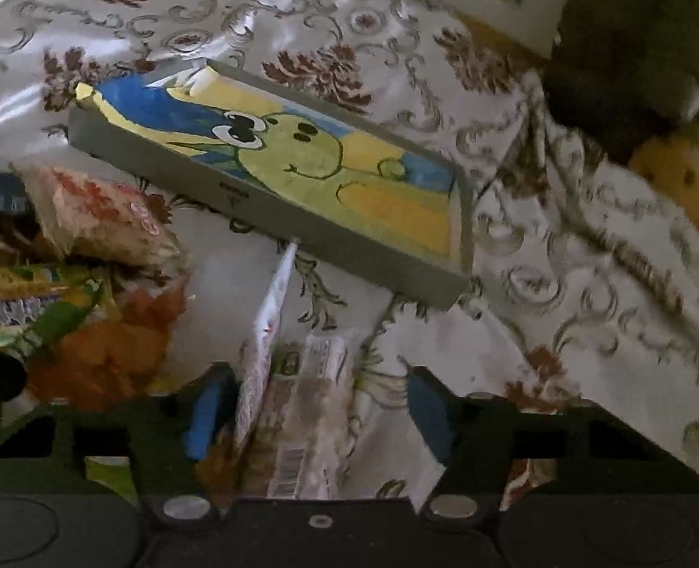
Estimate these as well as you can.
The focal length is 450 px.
I'm trying to figure out if point [534, 218] or point [403, 261] is closer to the camera. Which? Answer: Point [403, 261]
Which has the larger distance to the camera, point [259, 127] or point [375, 466]? Answer: Point [259, 127]
Estimate the real-world distance between point [631, 134] and point [534, 218]. Use cm. Answer: About 38.8 cm
Between point [356, 170] and point [631, 134], what's closest to the camera? Answer: Point [356, 170]
Tell me the distance between point [375, 466] and point [259, 127]. Use cm. Answer: About 39.0 cm
For the log: distance between point [403, 261] and point [368, 298] (cm)? Answer: About 3.8 cm
